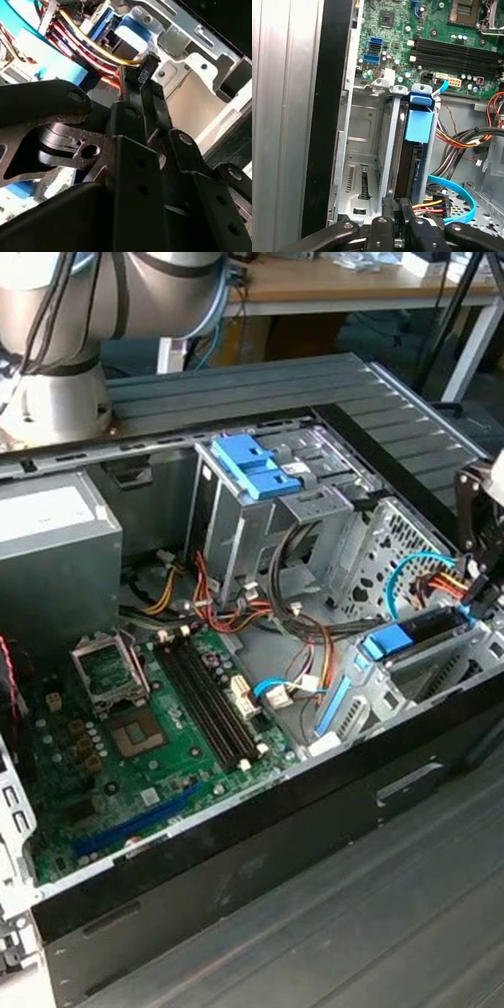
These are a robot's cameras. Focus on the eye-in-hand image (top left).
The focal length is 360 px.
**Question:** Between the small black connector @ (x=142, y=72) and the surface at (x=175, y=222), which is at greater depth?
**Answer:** the small black connector @ (x=142, y=72)

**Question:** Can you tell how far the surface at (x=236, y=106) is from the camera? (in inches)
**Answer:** 6.8 in

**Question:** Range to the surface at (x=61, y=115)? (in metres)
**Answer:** 0.103 m

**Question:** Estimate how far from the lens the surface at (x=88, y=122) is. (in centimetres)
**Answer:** 11.5 cm

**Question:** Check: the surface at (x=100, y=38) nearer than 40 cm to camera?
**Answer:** yes

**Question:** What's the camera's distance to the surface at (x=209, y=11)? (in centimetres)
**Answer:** 14.9 cm

